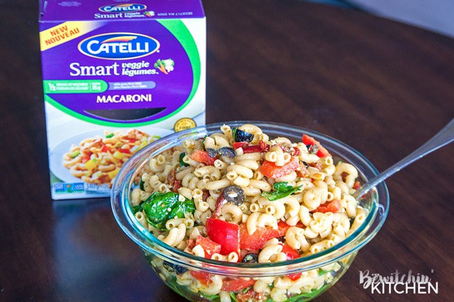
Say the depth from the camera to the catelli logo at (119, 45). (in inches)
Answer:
Approx. 36.0 inches.
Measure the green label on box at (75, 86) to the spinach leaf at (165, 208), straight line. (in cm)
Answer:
Approx. 15.8 centimeters.
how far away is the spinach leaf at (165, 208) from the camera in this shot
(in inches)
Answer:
Approx. 33.2 inches.
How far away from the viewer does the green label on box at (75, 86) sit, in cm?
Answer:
Approx. 92.4 centimeters.
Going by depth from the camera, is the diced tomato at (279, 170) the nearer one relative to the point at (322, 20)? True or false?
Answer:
True.
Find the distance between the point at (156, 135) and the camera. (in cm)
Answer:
Approx. 96.8 centimeters.
